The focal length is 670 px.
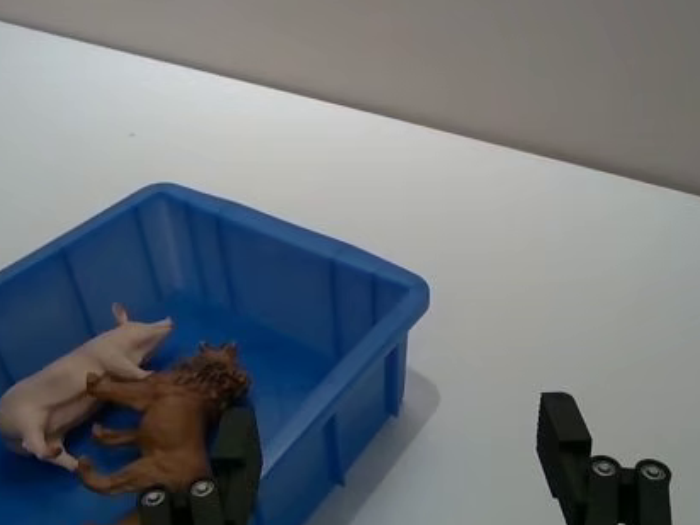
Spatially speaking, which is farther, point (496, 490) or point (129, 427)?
point (129, 427)

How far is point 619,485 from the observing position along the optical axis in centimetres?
14.4

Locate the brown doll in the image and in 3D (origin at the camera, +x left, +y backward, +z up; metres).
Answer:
(160,425), at (0.085, -0.305, -0.073)

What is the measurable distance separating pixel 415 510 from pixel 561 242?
0.227m

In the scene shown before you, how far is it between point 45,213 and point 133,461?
25.6 centimetres

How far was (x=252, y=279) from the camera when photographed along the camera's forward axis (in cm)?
36.8

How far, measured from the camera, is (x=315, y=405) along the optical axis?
0.836 ft

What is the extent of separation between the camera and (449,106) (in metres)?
0.576

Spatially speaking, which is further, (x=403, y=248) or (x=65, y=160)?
(x=65, y=160)

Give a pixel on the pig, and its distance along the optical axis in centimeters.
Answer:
[68, 386], 31.4 centimeters

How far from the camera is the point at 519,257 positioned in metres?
0.436

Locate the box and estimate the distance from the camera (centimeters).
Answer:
(350, 310), 33.5 centimeters

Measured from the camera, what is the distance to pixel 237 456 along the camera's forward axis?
0.159 metres

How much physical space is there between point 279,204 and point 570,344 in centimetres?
23.4

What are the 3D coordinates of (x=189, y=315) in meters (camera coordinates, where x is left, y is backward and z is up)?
(0.093, -0.393, -0.030)

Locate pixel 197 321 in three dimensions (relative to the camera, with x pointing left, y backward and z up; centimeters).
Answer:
(8.7, -38.8, -3.4)

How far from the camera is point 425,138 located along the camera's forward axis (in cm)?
56.5

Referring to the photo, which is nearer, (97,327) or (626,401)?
(626,401)

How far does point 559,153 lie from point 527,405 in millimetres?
274

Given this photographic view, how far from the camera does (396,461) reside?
31.5 cm
